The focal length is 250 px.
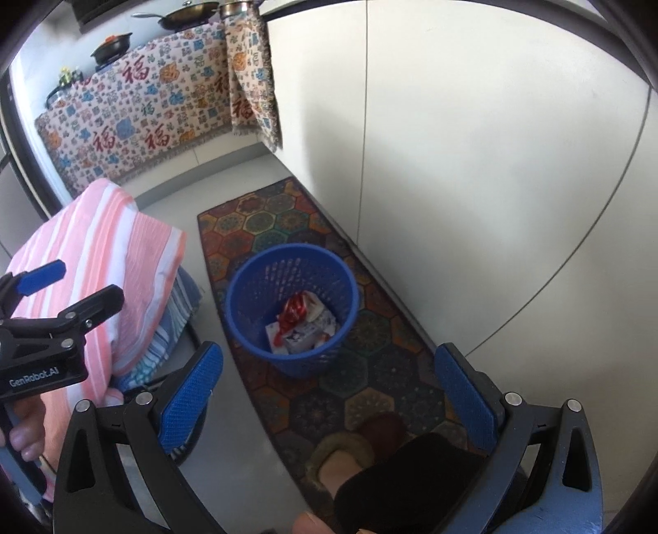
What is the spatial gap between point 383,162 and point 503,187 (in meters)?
0.24

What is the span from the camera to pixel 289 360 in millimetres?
386

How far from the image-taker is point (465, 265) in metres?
0.36

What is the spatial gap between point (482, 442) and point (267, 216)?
3.194 ft

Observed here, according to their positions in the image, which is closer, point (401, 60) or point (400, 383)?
point (401, 60)

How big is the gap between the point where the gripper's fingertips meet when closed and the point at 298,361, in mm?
284

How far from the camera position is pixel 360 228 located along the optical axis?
2.110 ft

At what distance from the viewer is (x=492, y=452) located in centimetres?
4.2

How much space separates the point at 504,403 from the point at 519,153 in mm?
272

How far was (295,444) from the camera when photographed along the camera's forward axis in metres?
0.48

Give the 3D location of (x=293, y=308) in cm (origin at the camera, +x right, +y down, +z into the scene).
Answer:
(-7.9, 8.8, 58.3)

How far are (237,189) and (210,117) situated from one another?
385mm

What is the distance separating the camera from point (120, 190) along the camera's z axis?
0.37m

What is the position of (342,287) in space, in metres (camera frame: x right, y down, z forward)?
(0.032, 0.034, 0.523)

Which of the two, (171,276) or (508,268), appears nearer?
(508,268)

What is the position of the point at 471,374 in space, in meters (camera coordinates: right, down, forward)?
(0.052, 0.037, 0.075)

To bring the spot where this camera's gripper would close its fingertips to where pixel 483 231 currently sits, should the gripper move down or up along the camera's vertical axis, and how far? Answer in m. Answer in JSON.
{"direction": "up", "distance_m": 0.091}

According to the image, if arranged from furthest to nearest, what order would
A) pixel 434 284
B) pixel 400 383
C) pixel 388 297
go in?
pixel 388 297
pixel 400 383
pixel 434 284

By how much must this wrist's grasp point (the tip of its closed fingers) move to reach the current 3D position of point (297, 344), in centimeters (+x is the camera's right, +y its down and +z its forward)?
(-6.7, 12.7, 41.4)

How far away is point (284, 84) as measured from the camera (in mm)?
627

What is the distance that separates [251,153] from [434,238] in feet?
3.73

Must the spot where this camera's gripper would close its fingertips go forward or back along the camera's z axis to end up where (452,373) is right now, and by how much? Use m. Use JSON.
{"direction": "back", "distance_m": 0.044}

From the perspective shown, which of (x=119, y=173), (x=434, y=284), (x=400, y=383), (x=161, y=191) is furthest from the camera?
(x=161, y=191)

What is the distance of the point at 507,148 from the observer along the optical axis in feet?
0.69

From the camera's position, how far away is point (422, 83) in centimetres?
26.0

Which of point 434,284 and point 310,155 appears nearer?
point 434,284

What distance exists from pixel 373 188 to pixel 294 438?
584mm
